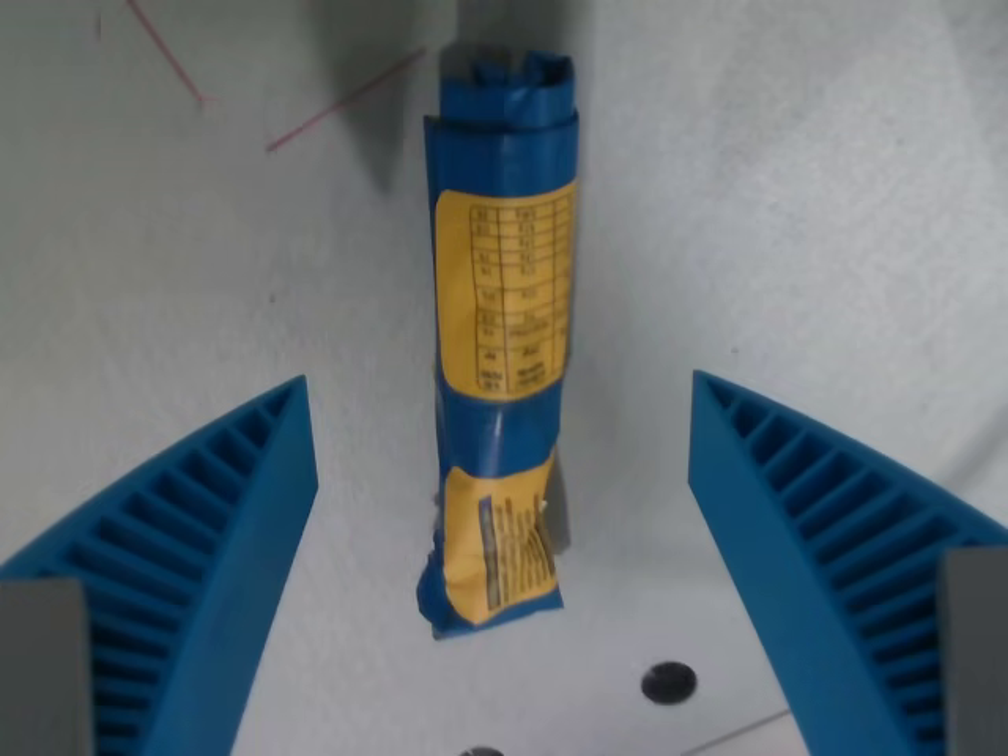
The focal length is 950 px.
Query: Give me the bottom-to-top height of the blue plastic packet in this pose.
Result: 3.6 cm
